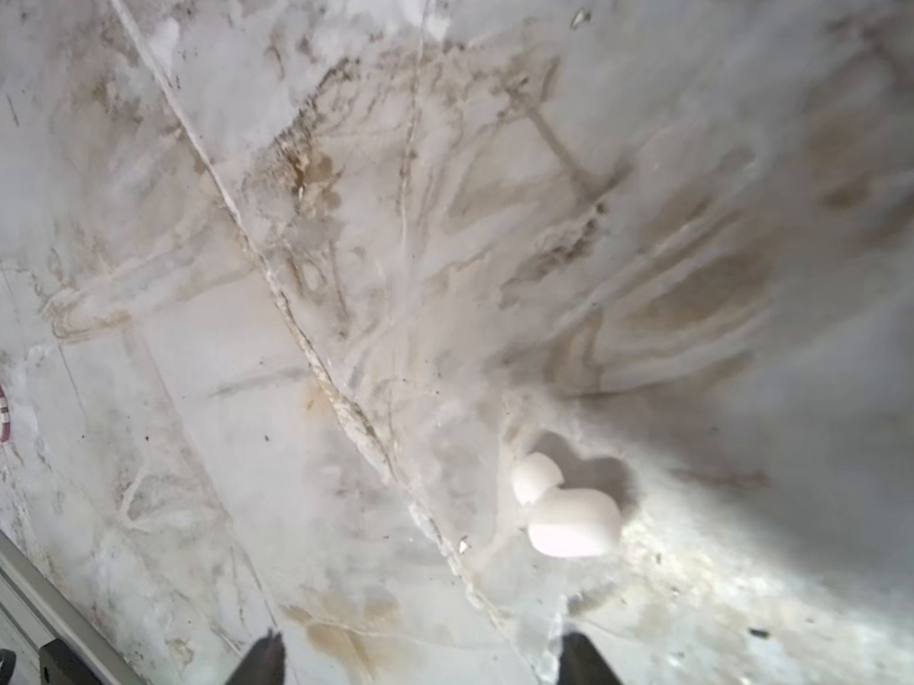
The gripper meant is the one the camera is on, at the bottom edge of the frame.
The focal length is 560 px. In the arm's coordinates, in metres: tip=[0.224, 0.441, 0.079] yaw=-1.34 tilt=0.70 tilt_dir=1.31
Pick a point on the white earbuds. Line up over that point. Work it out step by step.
White earbuds: at (575, 524)
Going straight down, the gripper lands at: (556, 541)
Gap right in the picture ≈ 0.004 m
Gap up in the picture ≈ 0.005 m
Picture right, in the arm's axes = (cos(yaw), sin(yaw)) = (cos(-1.34), sin(-1.34)) = (0.229, -0.973)
Picture up, in the arm's axes = (-sin(yaw), cos(yaw)) = (0.973, 0.229)
Move = gap right × picture right + gap up × picture up = 0.004 × (0.229, -0.973) + 0.005 × (0.973, 0.229) = (0.006, -0.003) m
Goal = tip + move = (0.224, 0.441) + (0.006, -0.003) = (0.230, 0.438) m
Length of the move = √(0.006² + (-0.003)²) = 0.007 m
Already lined up (within 0.02 m)? 0.007 < 0.02, so yes
